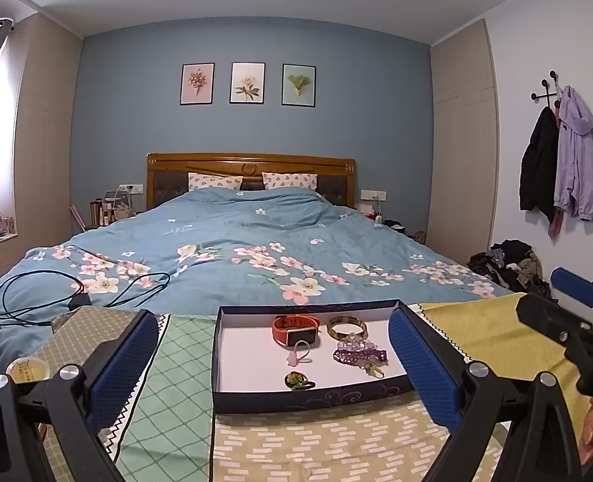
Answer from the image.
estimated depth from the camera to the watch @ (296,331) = 0.4 m
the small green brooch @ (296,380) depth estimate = 0.3 m
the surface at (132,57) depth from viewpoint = 2.0 m
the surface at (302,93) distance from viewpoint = 2.3 m
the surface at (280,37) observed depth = 2.2 m
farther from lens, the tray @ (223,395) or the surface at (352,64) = the surface at (352,64)
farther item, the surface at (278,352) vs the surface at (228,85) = the surface at (228,85)
